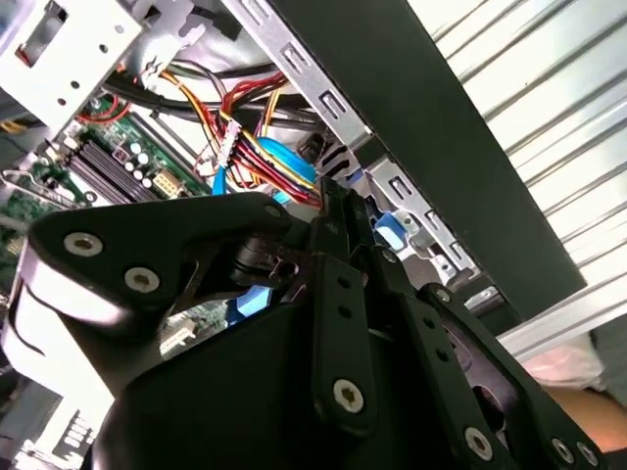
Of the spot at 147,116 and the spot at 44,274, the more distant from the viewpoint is the spot at 147,116.
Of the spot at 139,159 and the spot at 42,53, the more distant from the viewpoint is the spot at 139,159.
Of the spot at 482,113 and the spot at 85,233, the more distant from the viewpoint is the spot at 482,113.
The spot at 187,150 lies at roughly 329 mm from the camera.
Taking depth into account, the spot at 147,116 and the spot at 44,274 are 282 mm apart.
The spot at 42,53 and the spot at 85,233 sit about 121 mm from each other.
